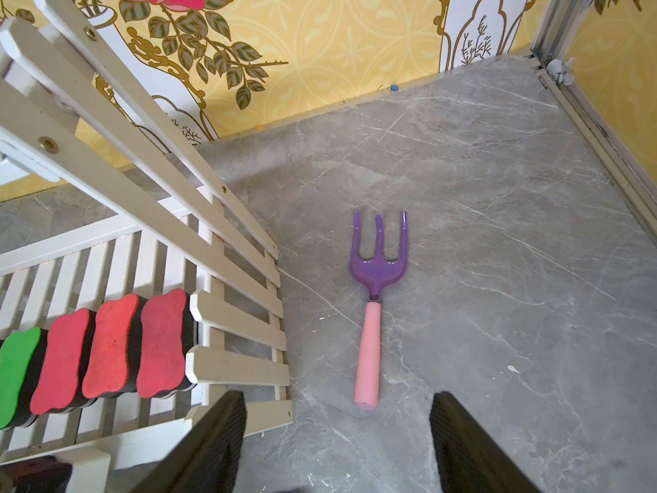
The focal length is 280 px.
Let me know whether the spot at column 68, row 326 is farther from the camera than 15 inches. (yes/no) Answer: No
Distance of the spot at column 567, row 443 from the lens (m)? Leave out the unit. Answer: 0.247
